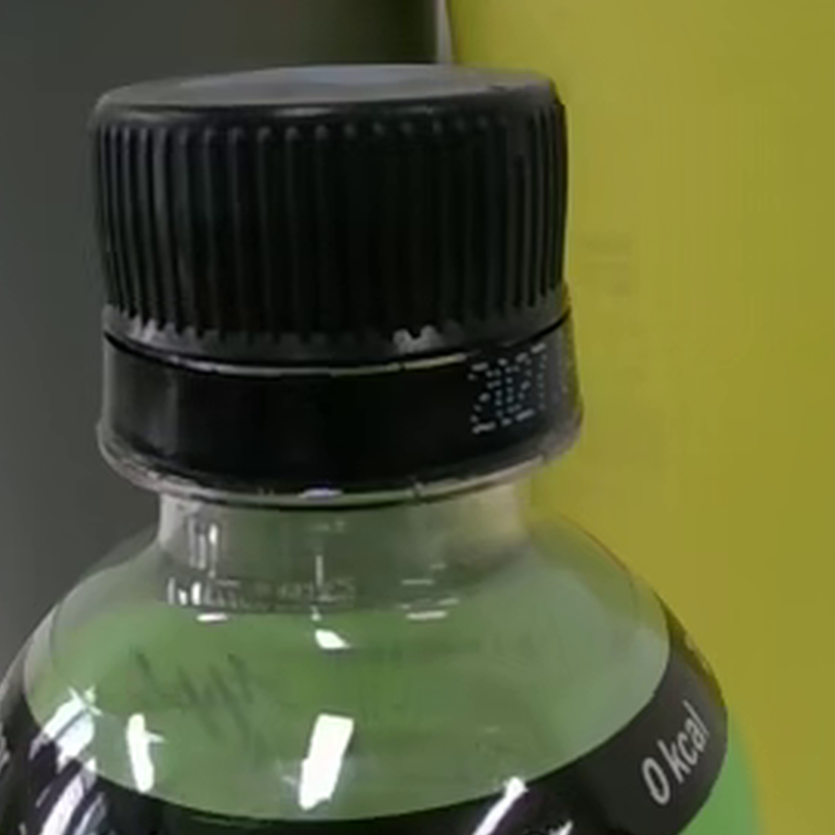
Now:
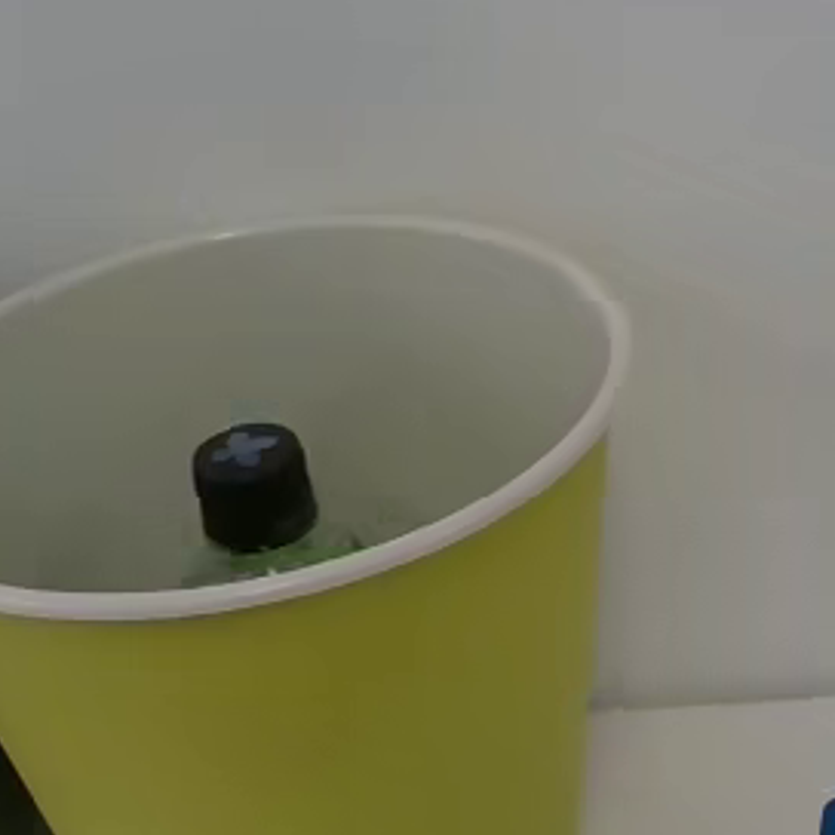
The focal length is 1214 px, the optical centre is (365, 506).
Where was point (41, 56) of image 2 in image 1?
out of view
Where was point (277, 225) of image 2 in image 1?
out of view
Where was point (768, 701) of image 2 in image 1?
out of view
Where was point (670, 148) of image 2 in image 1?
out of view
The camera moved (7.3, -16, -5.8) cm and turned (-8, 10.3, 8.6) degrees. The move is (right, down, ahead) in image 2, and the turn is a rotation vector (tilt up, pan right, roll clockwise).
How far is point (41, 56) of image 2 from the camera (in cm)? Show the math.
Match in image 1: out of view, so can't triangulate
Estimated depth: about 38.7 cm
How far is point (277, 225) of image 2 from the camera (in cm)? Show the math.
Match in image 1: out of view, so can't triangulate
Estimated depth: about 40.6 cm
